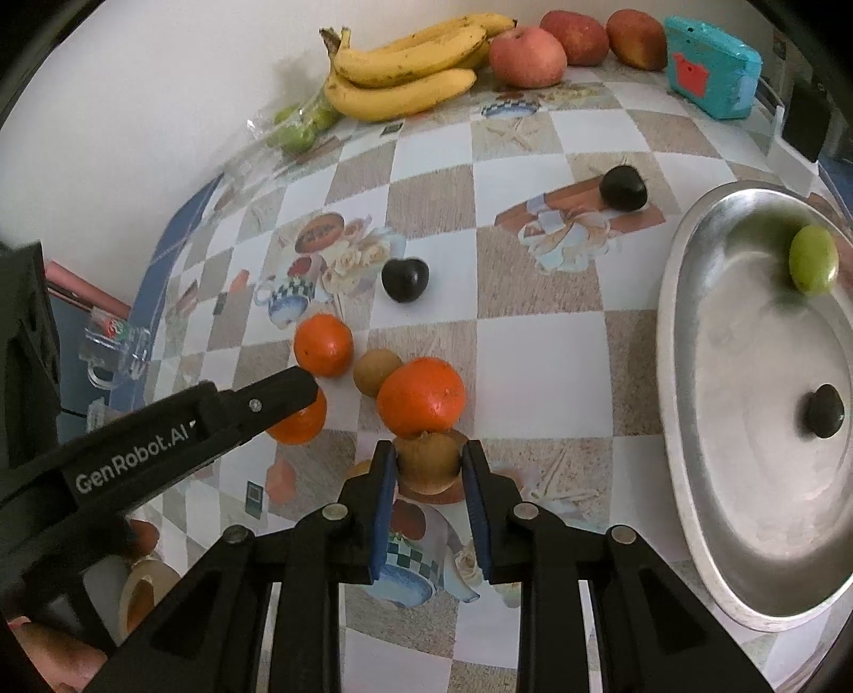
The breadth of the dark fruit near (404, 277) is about 3 cm.
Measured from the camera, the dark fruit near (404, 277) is 17 cm away.
